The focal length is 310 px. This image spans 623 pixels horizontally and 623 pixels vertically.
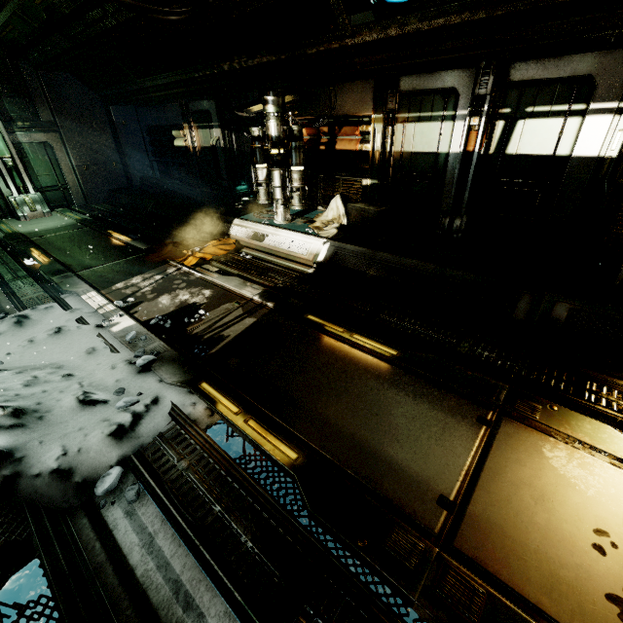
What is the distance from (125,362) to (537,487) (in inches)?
161

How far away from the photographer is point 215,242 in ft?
22.9

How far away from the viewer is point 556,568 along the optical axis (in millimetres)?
1902

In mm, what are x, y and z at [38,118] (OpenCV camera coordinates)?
(-8814, -6237, 10055)

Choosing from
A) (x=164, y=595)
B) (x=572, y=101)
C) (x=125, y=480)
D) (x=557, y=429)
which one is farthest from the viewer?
(x=572, y=101)

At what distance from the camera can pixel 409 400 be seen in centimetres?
308

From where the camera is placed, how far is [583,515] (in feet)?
7.06

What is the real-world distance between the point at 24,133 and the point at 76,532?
42.5 ft

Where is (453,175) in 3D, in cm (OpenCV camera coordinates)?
(263, -252, 578)

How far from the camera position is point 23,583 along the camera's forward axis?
3619 millimetres

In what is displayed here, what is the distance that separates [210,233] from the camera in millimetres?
7945

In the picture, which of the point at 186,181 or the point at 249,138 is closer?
the point at 249,138

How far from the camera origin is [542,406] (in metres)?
2.91

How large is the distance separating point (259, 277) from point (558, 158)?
5095 millimetres

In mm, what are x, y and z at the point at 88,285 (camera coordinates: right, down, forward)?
(-3947, -456, 5504)

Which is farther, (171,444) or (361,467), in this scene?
(171,444)

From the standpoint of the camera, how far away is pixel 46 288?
547cm

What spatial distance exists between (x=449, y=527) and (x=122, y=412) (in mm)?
2822

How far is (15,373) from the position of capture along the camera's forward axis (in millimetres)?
3203

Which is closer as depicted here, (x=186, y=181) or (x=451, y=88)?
(x=451, y=88)

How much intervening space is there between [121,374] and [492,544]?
11.9ft

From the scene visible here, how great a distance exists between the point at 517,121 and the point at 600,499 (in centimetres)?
524

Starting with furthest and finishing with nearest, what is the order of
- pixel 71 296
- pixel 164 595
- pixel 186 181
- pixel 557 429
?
pixel 186 181 → pixel 71 296 → pixel 557 429 → pixel 164 595
